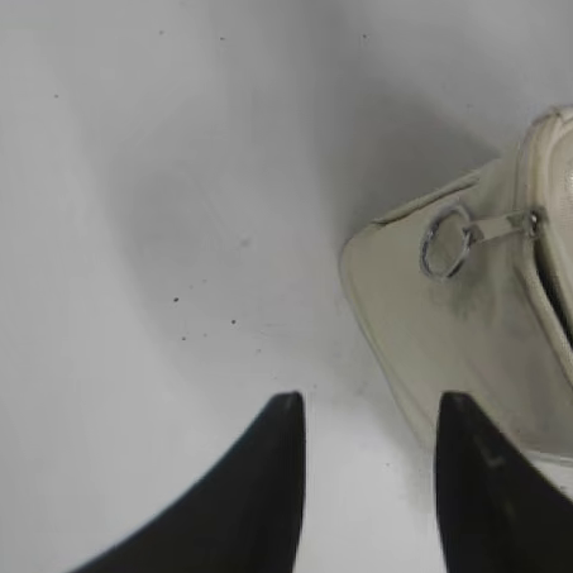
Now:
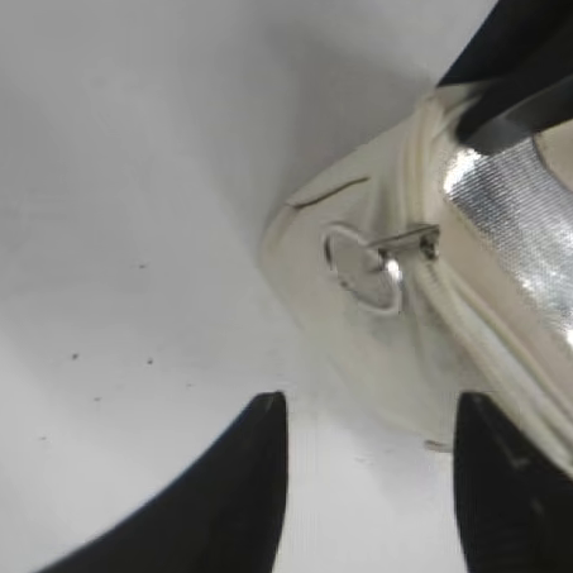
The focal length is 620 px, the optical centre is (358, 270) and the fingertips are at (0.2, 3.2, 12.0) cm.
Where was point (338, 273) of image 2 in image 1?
[428, 259]
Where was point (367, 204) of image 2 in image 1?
[476, 198]
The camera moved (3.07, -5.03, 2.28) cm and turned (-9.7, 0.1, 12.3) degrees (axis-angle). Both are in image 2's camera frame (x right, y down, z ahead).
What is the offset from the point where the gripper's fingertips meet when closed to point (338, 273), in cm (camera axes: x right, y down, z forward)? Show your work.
Match in image 1: (428, 259)
Lens distortion: small
With the camera's turn undone = (428, 259) rotated by (9.7, -0.1, -12.3) degrees = (413, 139)
Parallax in y = 139 - 273 = -134 px
Pixels from centre = 139 - 270 = -131 px
Depth = (focal length · move down - pixels from centre · move ahead) / parallax = (620 · (-5.03) - (-131) · 2.28) / (-134) = (-3118.6 - (-298.68)) / (-134) = -2819.92 / (-134) = 21.0 cm
Right of the camera = (x - centre x) · depth / focal length = (338 - 358) · 21.0 / 620 = -0.7 cm
Down from the camera = (y - centre y) · depth / focal length = (273 - 270) · 21.0 / 620 = 0.1 cm
From the fingertips = (right, down, depth) - fingertips = (-0.7, 0.1, 21.0) - (0.2, 3.2, 12.0) = (-0.9, -3.1, 9.0) cm
If I closed now, would that point be between the fingertips? no
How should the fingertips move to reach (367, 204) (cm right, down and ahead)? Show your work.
Match in image 1: (476, 198)
Lens distortion: small
With the camera's turn undone = (476, 198) rotated by (9.7, -0.1, -12.3) degrees = (449, 65)
Parallax in y = 65 - 204 = -139 px
Pixels from centre = 65 - 270 = -205 px
Depth = (focal length · move down - pixels from centre · move ahead) / parallax = (620 · (-5.03) - (-205) · 2.28) / (-139) = (-3118.6 - (-467.4)) / (-139) = -2651.2 / (-139) = 19.1 cm
Right of the camera = (x - centre x) · depth / focal length = (367 - 358) · 19.1 / 620 = 0.3 cm
Down from the camera = (y - centre y) · depth / focal length = (204 - 270) · 19.1 / 620 = -2.0 cm
From the fingertips = (right, down, depth) - fingertips = (0.3, -2.0, 19.1) - (0.2, 3.2, 12.0) = (0.1, -5.2, 7.1) cm
If I closed now, would that point be between the fingertips? no
